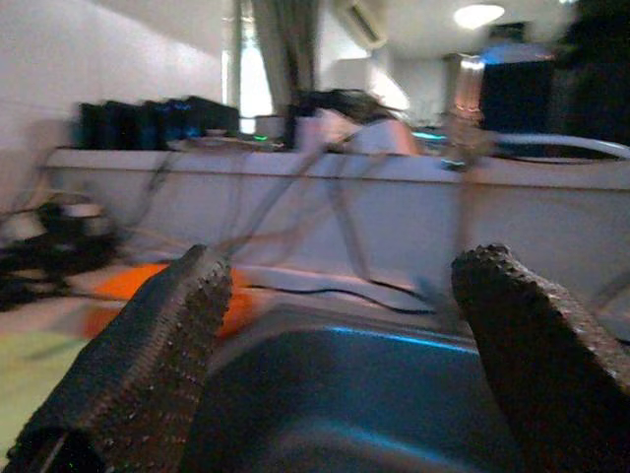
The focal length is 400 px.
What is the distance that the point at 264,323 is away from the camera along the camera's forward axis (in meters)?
0.548

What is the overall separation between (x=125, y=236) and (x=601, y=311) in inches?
32.23

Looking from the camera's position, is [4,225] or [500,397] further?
[4,225]

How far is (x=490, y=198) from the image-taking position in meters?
0.518

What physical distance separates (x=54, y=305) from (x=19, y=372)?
0.726 feet

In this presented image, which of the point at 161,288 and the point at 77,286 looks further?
the point at 77,286

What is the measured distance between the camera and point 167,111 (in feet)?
2.593

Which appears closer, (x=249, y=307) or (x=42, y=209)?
(x=249, y=307)

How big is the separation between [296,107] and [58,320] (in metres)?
0.486

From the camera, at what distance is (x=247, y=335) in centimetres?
51.3

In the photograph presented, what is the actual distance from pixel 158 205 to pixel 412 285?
0.500 m

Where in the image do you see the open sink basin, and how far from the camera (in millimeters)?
(335,394), 547 millimeters

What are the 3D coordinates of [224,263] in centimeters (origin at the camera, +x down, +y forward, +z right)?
(0.8, 9.5, -2.1)

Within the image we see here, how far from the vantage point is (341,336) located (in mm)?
543

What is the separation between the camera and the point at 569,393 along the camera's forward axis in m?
0.063

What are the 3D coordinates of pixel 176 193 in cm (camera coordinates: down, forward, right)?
(-7.3, 74.1, -25.6)

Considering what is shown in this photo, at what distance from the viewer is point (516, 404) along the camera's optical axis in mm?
76

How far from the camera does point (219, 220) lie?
2.300ft
